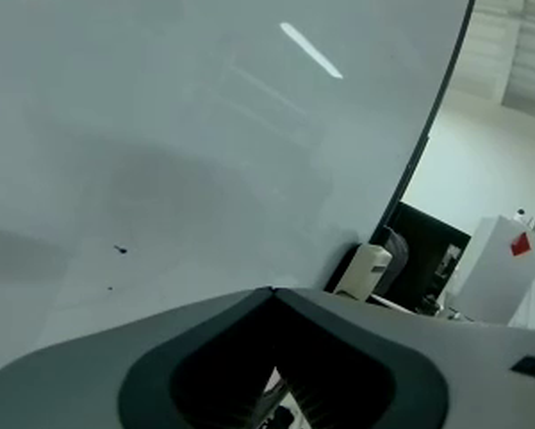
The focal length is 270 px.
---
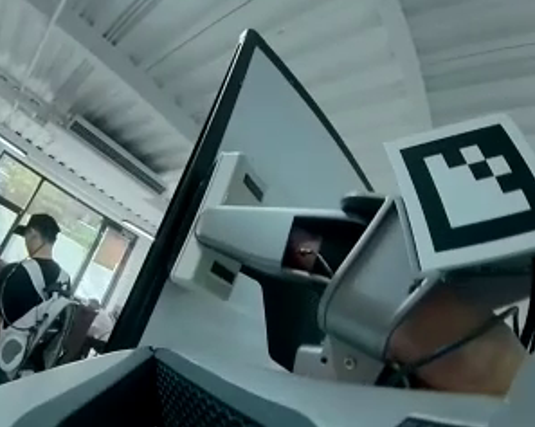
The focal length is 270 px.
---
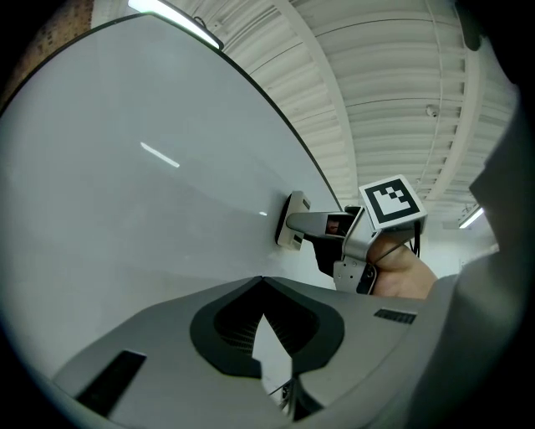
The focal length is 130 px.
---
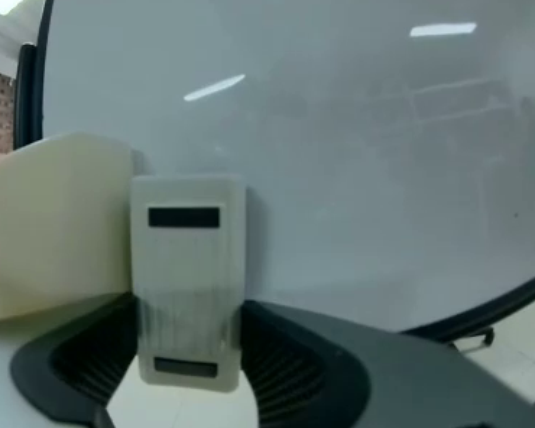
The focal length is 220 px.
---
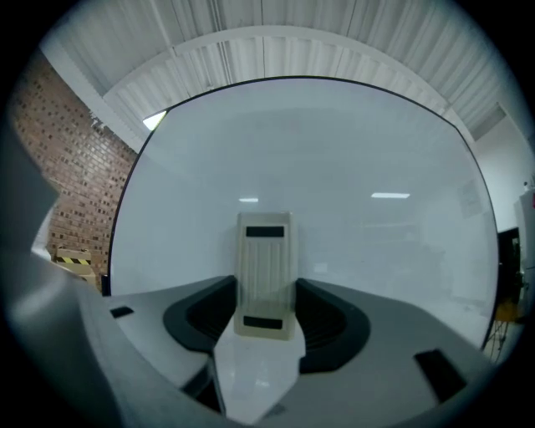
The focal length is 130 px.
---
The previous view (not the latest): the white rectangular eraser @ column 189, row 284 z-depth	8.5 cm
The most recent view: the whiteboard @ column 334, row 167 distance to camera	17.3 cm
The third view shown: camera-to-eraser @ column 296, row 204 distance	25.3 cm
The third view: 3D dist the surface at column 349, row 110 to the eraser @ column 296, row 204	158.5 cm
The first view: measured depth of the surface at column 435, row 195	259.1 cm
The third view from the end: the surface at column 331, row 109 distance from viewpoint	111.5 cm
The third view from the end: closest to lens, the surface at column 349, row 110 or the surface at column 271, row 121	the surface at column 271, row 121
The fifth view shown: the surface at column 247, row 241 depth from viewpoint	9.6 cm
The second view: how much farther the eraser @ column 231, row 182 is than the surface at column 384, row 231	9.8 cm
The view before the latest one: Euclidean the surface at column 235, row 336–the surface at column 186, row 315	2.3 cm
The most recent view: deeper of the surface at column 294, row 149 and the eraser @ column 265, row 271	the surface at column 294, row 149
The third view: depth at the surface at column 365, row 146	132.2 cm
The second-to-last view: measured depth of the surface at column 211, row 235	8.3 cm
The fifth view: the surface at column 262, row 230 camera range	9.8 cm
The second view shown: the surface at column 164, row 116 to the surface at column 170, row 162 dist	111.3 cm
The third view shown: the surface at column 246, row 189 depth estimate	22.2 cm
